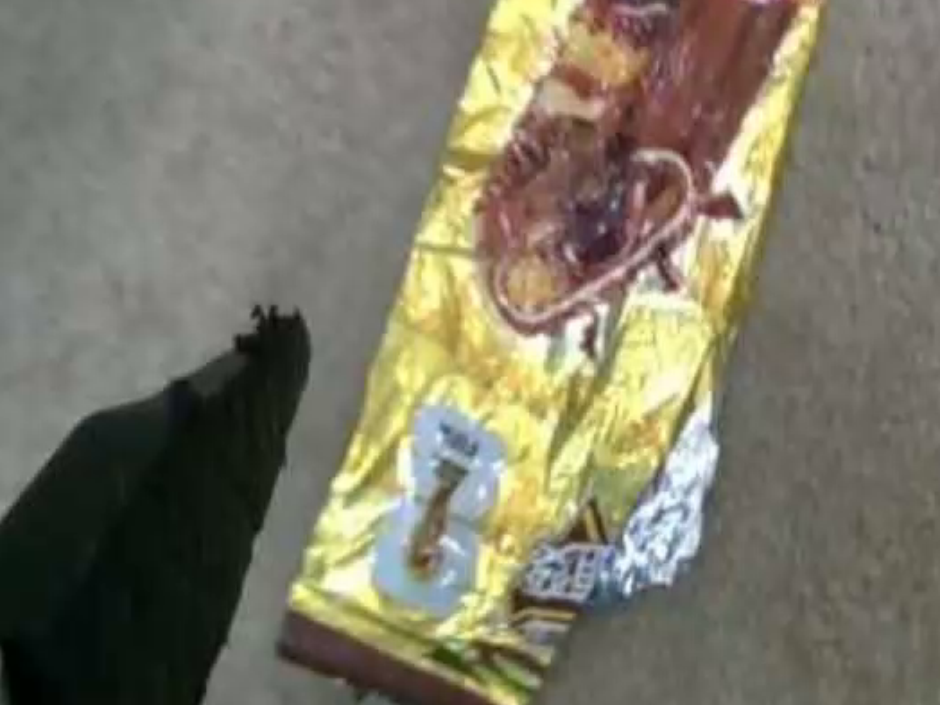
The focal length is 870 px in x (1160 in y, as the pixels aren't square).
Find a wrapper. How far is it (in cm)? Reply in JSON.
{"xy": [594, 221], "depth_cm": 18.7}
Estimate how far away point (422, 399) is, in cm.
17.9
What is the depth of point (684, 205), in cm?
18.6
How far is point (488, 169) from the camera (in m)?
0.19
